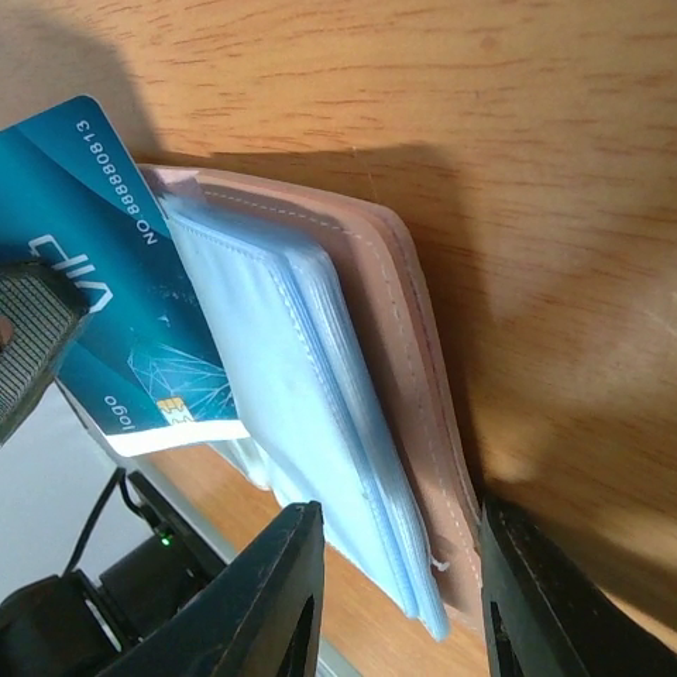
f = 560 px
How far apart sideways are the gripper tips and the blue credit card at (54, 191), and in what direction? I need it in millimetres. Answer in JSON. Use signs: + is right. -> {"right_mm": -74}
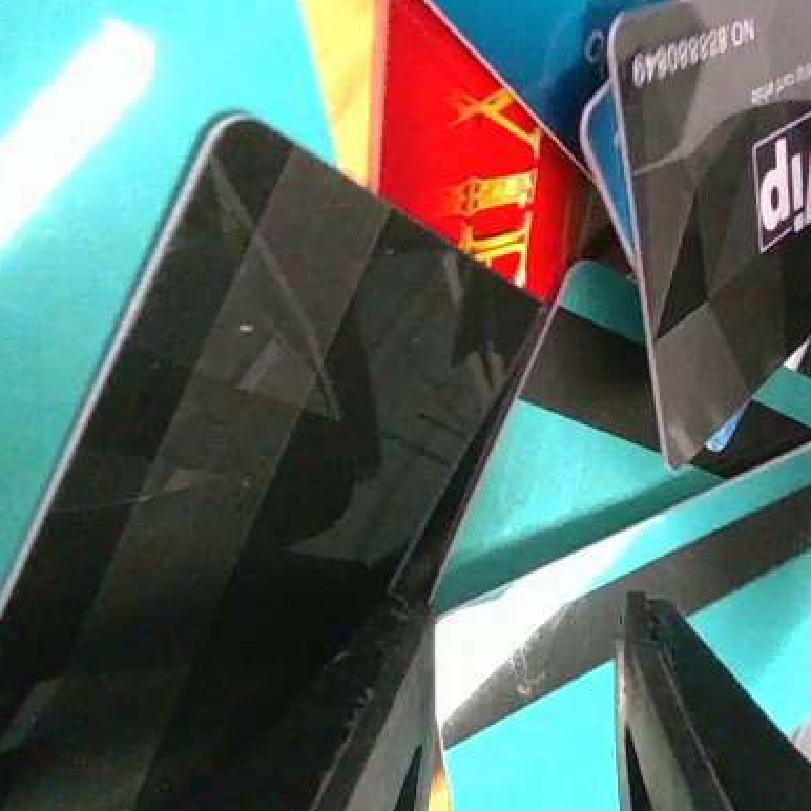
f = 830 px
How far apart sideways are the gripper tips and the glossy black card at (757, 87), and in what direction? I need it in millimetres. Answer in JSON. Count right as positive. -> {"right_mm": 29}
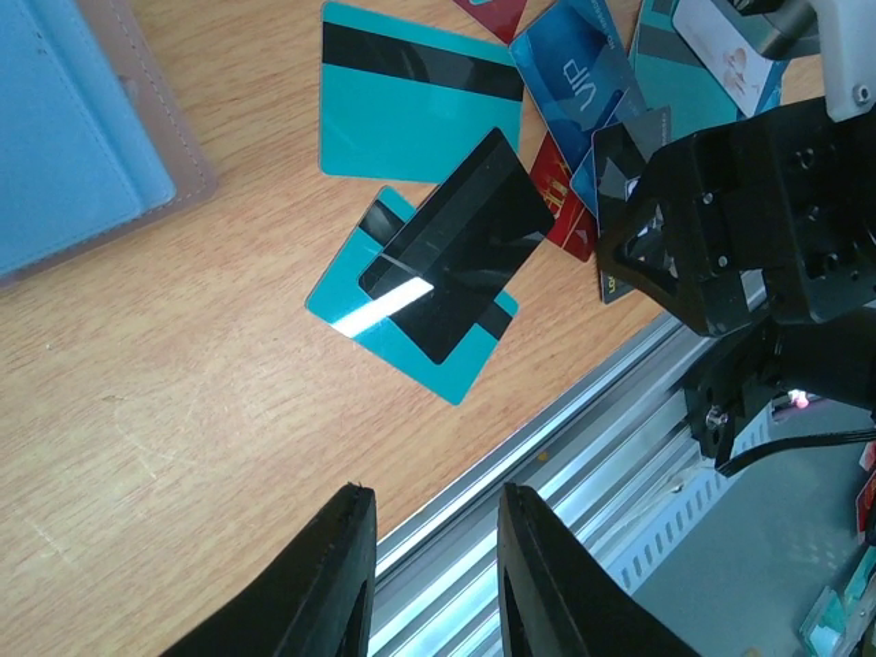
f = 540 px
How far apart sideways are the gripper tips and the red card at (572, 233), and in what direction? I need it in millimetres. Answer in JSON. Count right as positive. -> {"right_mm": 61}
